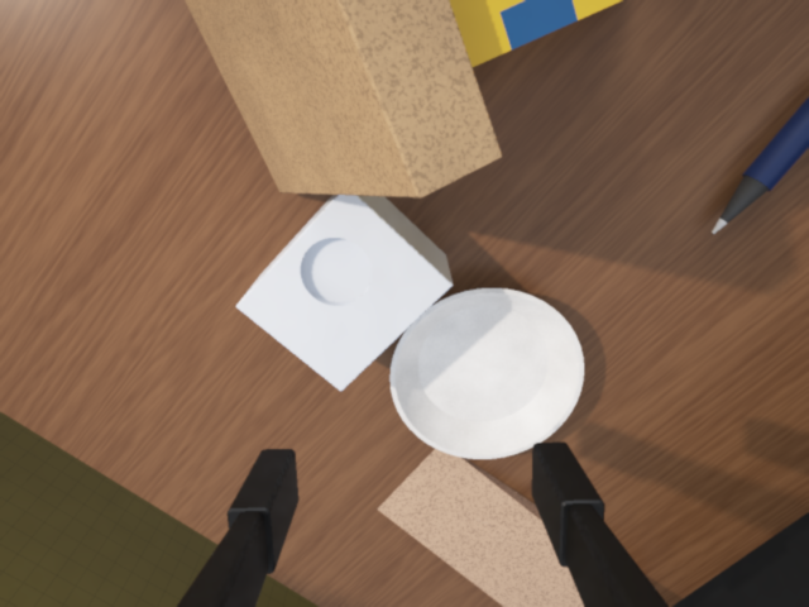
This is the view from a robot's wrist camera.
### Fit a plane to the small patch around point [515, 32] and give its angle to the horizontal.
0°

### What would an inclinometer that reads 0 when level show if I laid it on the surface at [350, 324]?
0°

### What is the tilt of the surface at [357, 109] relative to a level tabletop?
66°

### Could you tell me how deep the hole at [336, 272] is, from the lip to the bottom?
5 millimeters

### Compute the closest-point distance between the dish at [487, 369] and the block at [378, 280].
8 millimeters

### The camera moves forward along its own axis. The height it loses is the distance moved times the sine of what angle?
69°

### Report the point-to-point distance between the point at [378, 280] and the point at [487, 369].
96 millimeters

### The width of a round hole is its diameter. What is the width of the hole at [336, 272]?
31 millimeters

